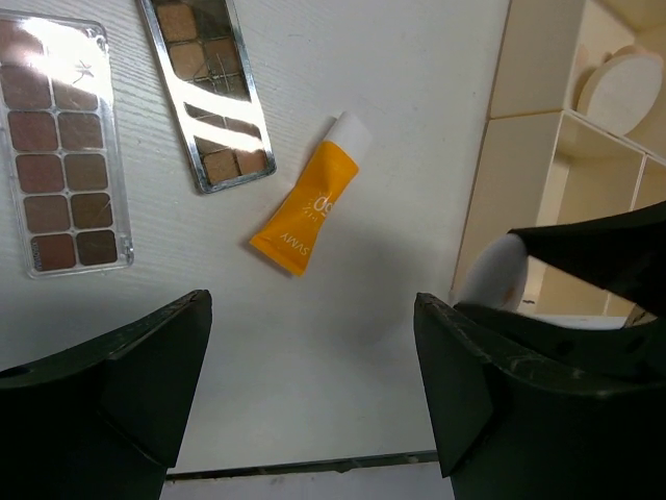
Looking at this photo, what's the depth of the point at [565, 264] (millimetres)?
239 mm

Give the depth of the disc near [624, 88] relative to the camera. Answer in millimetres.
413 mm

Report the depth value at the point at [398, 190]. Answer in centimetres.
33.5 cm

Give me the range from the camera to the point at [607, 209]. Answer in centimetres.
40.8 cm

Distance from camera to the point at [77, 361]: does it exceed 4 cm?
Yes

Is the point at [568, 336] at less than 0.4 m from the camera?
Yes

